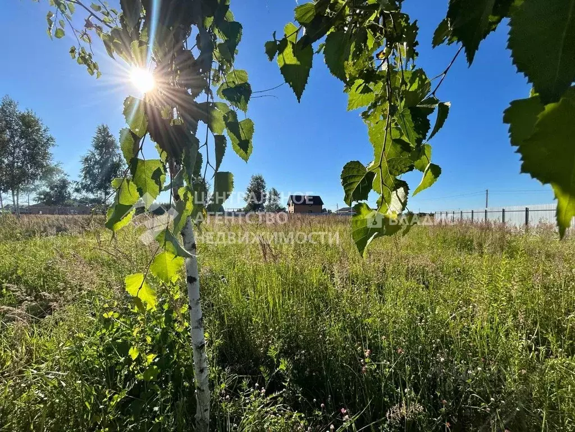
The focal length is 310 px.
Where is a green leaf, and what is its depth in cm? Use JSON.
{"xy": [294, 62], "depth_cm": 24.5}
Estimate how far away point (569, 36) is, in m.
0.232
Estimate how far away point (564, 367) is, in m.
0.281
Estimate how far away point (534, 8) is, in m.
0.233
